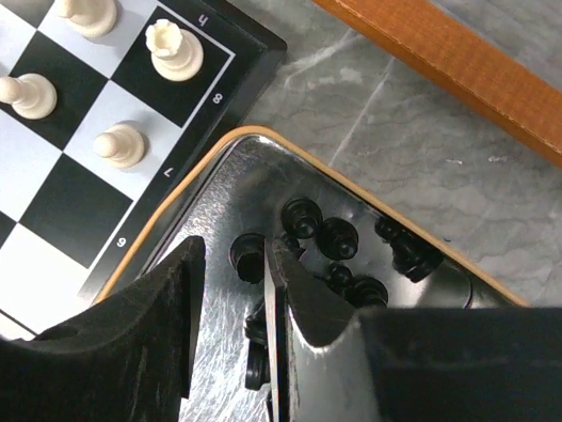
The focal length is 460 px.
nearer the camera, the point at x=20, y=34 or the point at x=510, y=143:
the point at x=20, y=34
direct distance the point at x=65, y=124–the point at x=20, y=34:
0.04 m
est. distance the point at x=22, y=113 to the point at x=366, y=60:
0.13 m
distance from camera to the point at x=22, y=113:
0.16 m
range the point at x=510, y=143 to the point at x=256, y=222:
0.11 m
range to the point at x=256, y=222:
0.18 m
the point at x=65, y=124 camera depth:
0.16 m
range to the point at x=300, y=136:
0.18 m
